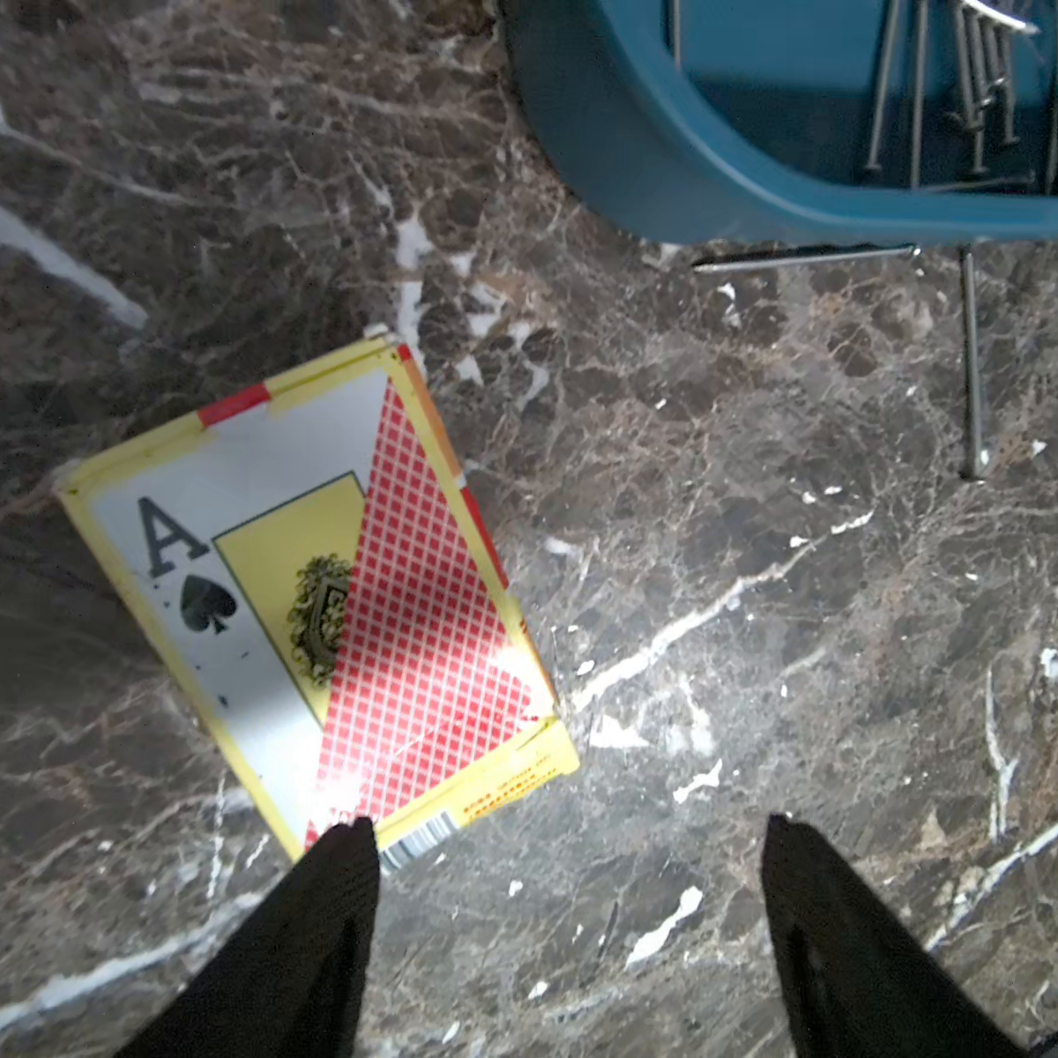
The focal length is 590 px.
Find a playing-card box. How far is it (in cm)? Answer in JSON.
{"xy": [285, 534], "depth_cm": 11.8}
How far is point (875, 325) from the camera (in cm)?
18.4
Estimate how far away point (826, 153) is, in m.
0.17
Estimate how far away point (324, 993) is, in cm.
8.0
